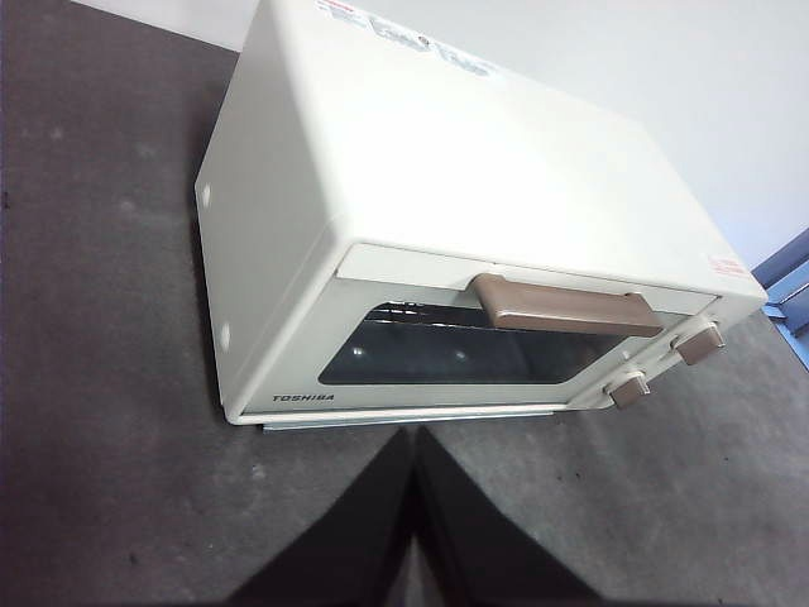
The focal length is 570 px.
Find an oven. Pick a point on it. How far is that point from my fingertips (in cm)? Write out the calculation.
Where the fingertips would meet: at (418, 442), depth ≈ 12.3 cm
Oven: at (480, 166), depth ≈ 32.4 cm
Ahead = object depth - fingertip depth = 32.4 - 12.3 = 20.1 cm
Right of the fingertips ≈ 3.7 cm
Down from the fingertips ≈ -10.8 cm
Distance = √(ahead² + right² + down²) = √(20.1² + 3.7² + (-10.8)²) = 23.1 cm
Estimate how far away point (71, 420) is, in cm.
33.1
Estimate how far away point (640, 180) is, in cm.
44.4
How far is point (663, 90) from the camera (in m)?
0.79
